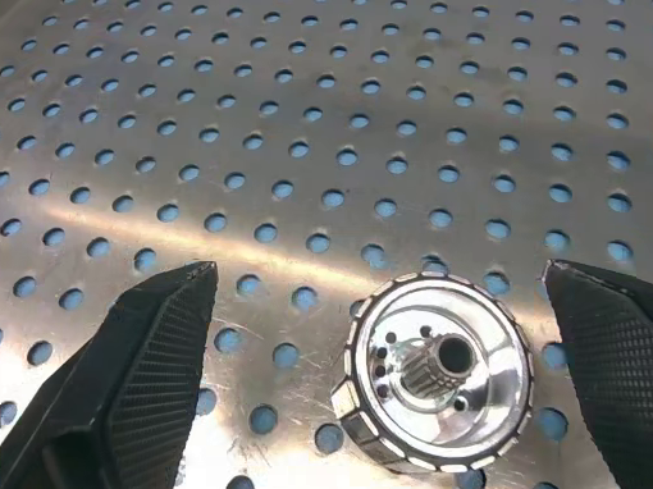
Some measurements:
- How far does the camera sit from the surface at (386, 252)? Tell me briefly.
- Depth: 5.9 in.
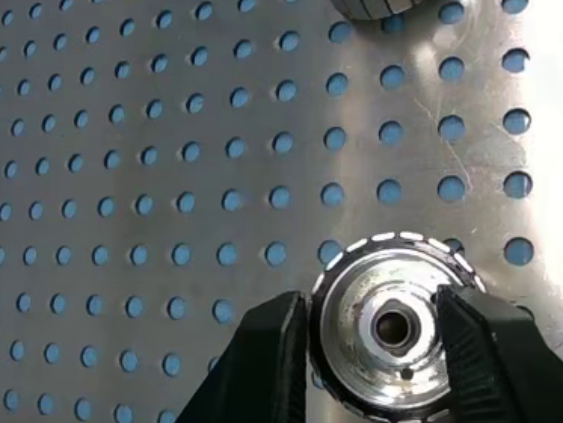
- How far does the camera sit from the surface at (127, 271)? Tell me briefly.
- Depth: 7.9 in.
